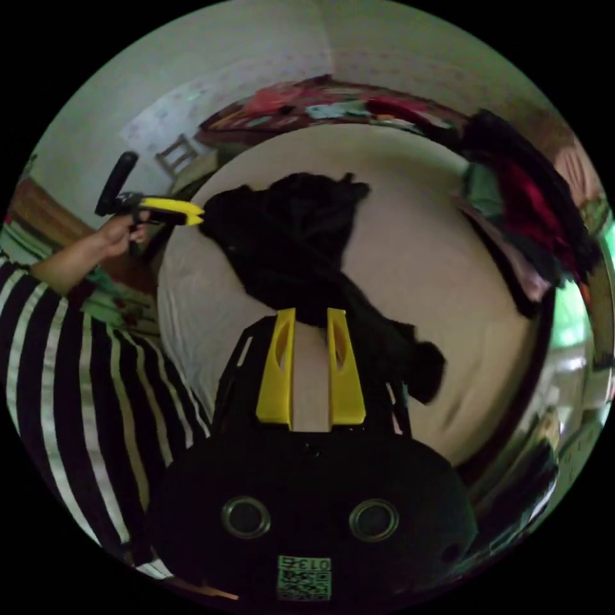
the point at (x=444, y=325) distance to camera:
239 mm.
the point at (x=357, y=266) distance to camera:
288 mm.
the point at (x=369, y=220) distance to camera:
306 mm.
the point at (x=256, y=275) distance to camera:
314 mm.
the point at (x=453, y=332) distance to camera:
233 mm.
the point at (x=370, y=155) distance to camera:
355 mm.
